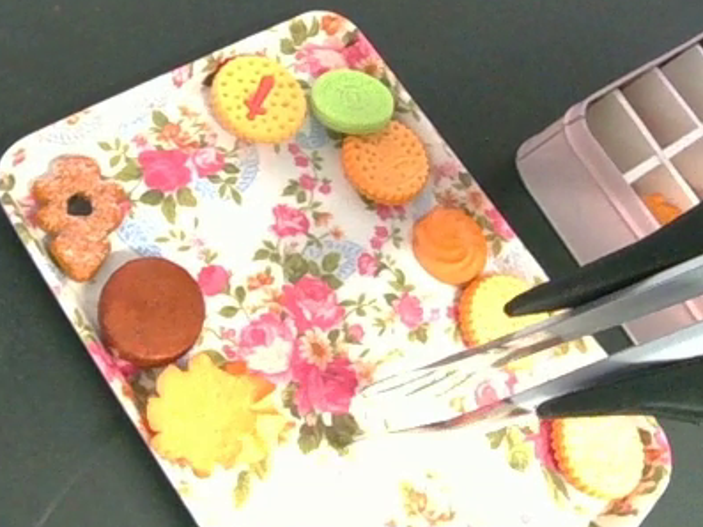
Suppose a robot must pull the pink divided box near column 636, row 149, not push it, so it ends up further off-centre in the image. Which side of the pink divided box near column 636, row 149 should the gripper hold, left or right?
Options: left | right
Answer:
right
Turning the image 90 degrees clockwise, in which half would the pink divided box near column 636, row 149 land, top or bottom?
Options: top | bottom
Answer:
bottom
